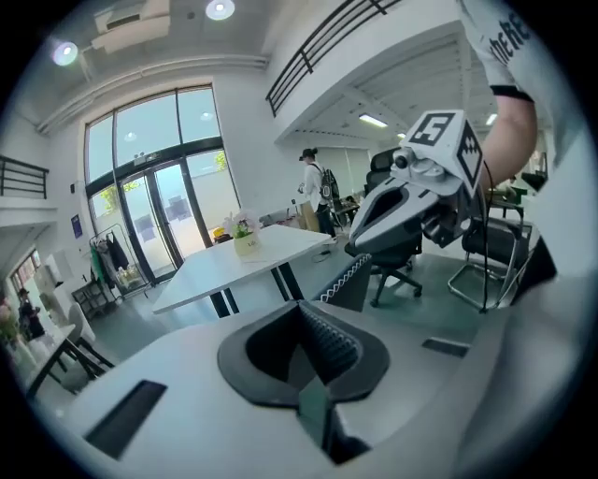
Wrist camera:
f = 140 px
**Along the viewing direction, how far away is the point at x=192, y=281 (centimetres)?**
45.4 centimetres

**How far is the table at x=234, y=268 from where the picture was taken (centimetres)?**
49.5 centimetres

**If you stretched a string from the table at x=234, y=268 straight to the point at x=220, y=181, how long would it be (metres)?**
3.057 metres

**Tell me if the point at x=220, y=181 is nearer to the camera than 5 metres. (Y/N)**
Y

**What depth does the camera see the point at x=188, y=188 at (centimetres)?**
249.1 centimetres

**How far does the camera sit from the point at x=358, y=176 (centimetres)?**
467.0 centimetres

